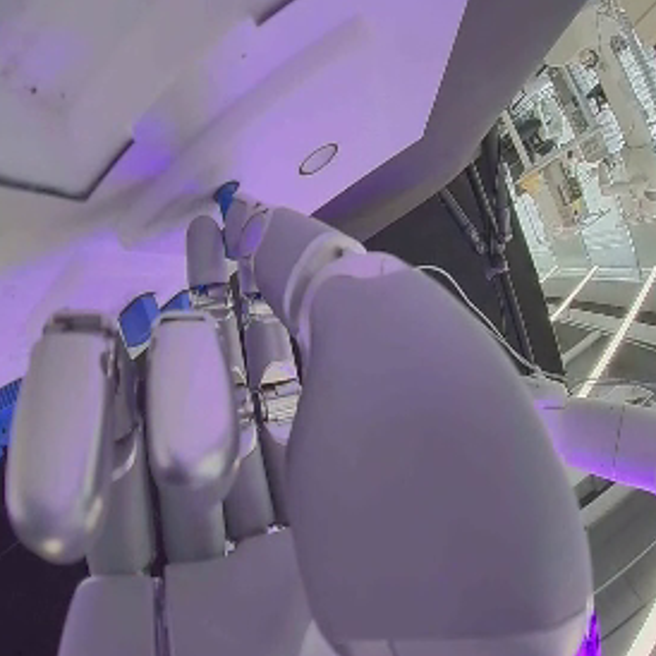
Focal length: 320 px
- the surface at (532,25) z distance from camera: 14.5cm
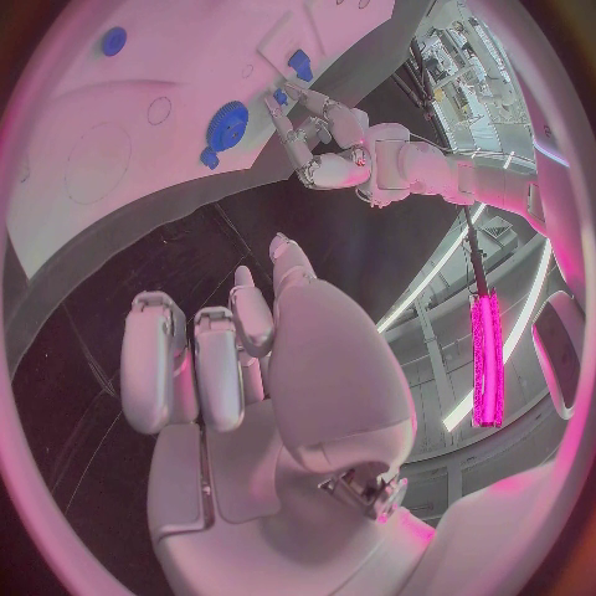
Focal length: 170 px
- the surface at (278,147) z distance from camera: 36.2cm
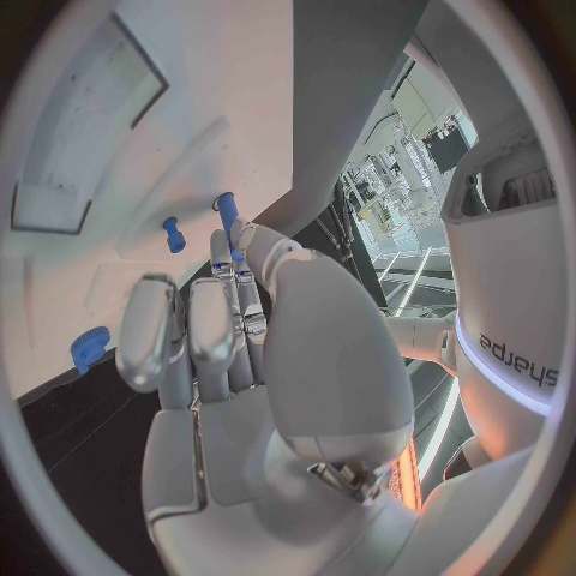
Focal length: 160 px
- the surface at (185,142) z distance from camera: 6.5cm
